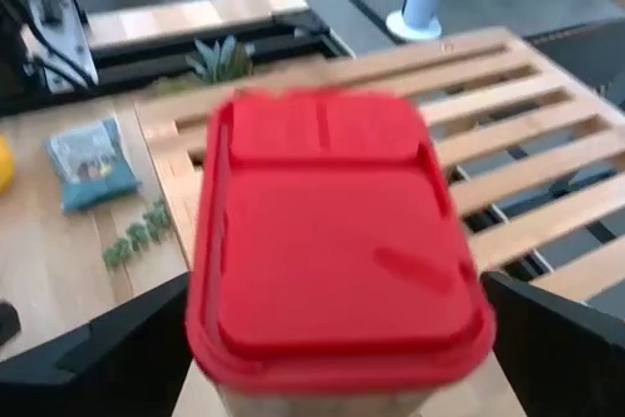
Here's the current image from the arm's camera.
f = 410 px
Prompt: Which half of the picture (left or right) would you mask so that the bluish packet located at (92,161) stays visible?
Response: right

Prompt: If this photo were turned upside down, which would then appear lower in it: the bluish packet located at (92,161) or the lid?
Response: the bluish packet

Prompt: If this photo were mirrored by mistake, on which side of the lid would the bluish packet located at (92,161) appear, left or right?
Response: right

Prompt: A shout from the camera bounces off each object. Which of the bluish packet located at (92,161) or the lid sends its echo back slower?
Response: the bluish packet

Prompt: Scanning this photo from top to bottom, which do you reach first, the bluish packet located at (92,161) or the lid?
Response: the bluish packet

